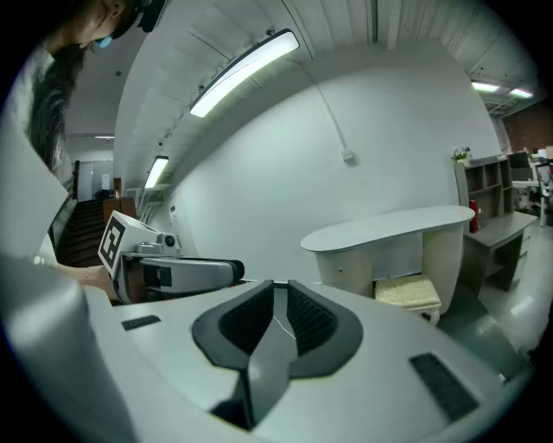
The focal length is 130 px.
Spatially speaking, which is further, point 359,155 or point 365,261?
point 359,155

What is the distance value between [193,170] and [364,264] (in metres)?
2.73

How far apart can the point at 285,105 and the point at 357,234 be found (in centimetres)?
143.3

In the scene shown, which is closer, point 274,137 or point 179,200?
point 274,137

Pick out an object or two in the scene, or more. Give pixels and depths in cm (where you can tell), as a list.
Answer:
- stool [409, 292]
- table [388, 229]: 62.1 cm

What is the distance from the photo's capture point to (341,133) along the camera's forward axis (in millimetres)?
978

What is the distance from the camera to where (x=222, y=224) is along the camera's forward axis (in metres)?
1.86

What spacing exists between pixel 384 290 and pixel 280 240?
108.1 cm

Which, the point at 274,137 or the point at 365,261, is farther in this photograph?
the point at 274,137

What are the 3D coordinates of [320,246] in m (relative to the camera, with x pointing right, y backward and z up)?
(0.247, -0.750, -0.164)

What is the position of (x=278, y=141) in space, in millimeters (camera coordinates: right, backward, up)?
(-2, -1258, 816)

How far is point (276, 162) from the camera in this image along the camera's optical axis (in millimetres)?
1308

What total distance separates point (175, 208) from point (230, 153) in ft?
7.05

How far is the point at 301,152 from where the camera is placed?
117.5cm

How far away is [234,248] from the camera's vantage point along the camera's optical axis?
1840mm

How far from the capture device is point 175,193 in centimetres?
251.4

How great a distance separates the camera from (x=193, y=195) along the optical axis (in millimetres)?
2133

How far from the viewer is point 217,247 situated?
204.0 cm
